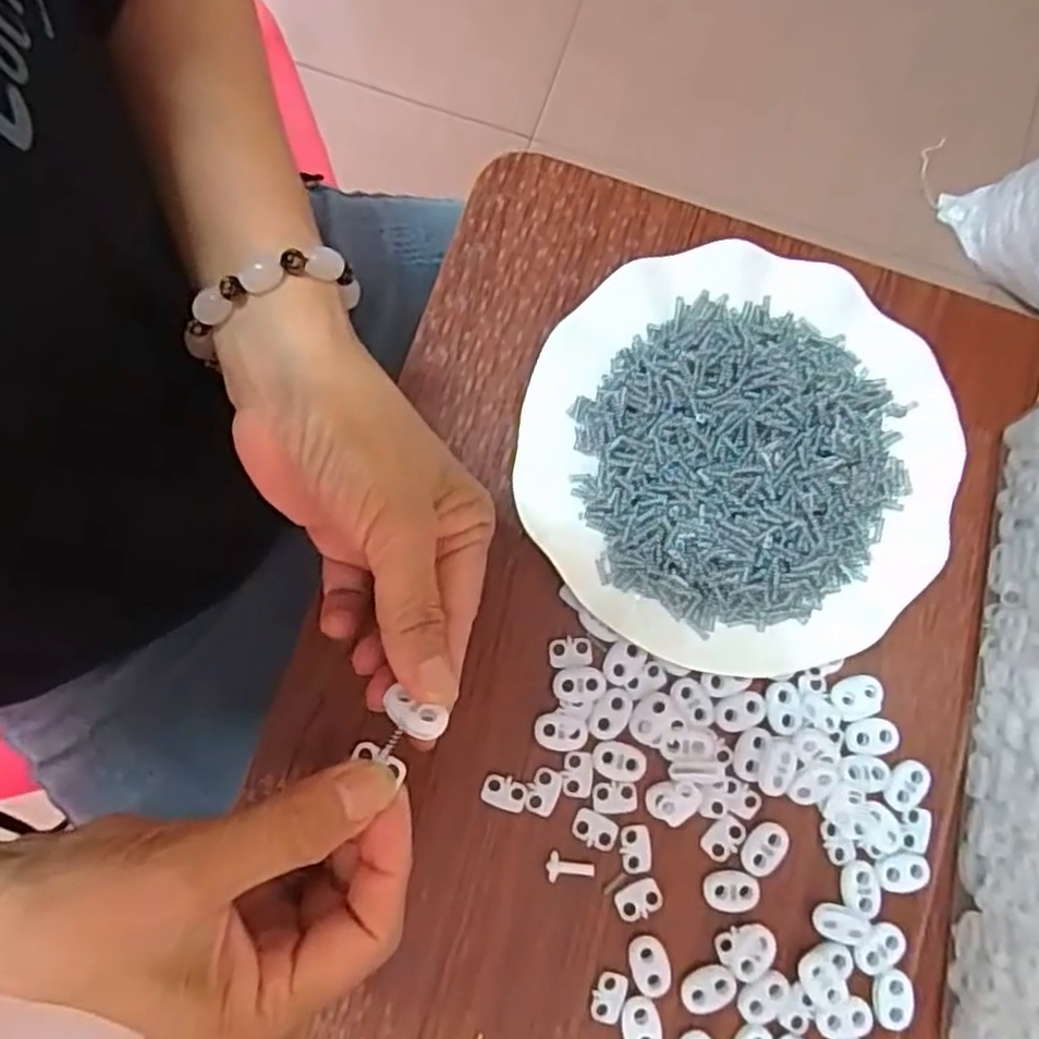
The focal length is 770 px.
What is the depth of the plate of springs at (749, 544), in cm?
34.0
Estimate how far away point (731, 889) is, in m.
0.317
